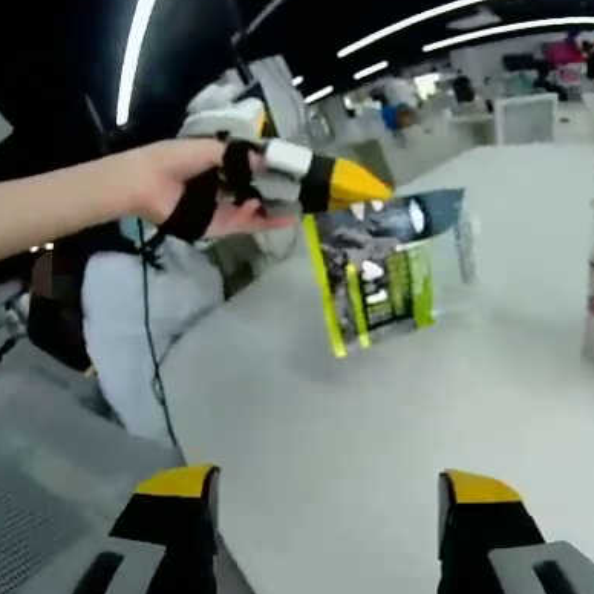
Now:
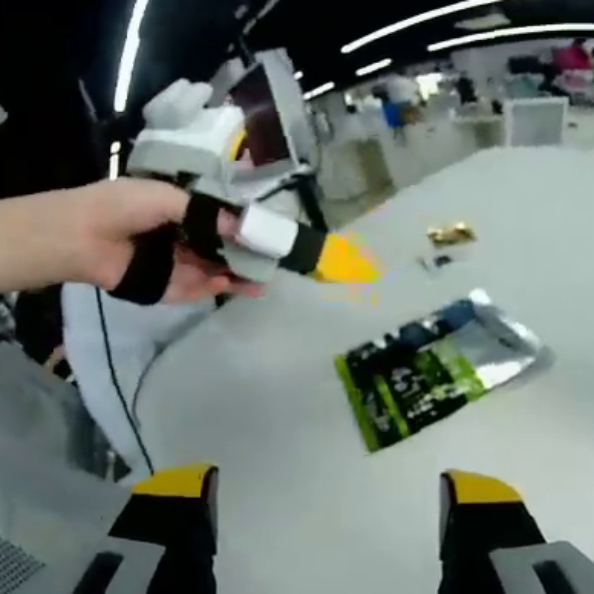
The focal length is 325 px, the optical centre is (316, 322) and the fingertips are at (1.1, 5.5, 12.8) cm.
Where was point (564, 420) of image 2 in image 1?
[515, 371]
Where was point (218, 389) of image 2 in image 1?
[229, 367]
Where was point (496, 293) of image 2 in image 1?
[480, 271]
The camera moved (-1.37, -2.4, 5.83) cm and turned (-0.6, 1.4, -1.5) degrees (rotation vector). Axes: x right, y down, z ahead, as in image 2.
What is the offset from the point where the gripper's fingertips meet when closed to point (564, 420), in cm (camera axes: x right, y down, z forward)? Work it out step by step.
Same point in image 1: (515, 371)
Lens distortion: too large to triangulate
Estimated depth: about 15.6 cm
Right of the camera: about 15.8 cm
Down from the camera: about 6.2 cm
Offset = (right, down, depth) - fingertips = (15.8, 6.2, 15.6) - (1.1, 5.5, 12.8) = (14.7, 0.7, 2.8) cm
Is that point where the fingertips would close? no
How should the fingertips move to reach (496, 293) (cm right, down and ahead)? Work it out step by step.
Same point in image 1: (480, 271)
Lens distortion: too large to triangulate
Estimated depth: about 28.5 cm
Right of the camera: about 17.8 cm
Down from the camera: about -2.9 cm
Offset = (right, down, depth) - fingertips = (17.8, -2.9, 28.5) - (1.1, 5.5, 12.8) = (16.7, -8.4, 15.7) cm
Is that point where the fingertips would close? no
